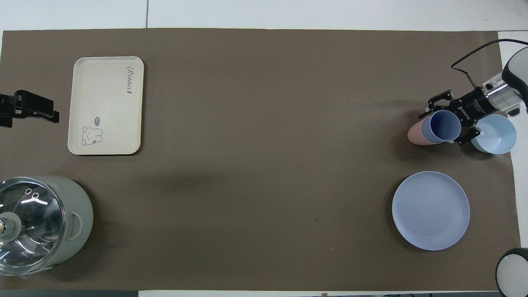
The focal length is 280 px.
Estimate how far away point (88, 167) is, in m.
0.848
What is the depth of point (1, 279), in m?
0.797
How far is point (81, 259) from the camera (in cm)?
81.5
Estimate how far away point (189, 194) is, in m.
0.845
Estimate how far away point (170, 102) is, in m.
0.880
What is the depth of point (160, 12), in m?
0.909
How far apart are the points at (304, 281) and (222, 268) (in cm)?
24.0
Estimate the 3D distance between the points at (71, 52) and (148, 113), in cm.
31.5
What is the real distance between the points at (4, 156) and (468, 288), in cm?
141.7
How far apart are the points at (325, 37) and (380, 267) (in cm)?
71.5
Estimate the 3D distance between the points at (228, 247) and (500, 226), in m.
0.803
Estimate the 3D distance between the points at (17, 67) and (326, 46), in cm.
97.3
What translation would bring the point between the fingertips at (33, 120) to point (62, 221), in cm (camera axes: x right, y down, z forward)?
-6.4, 23.4, 16.7
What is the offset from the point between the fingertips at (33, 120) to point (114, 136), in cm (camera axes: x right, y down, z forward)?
-1.8, 1.8, 32.1
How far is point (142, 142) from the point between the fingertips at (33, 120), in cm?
32.4
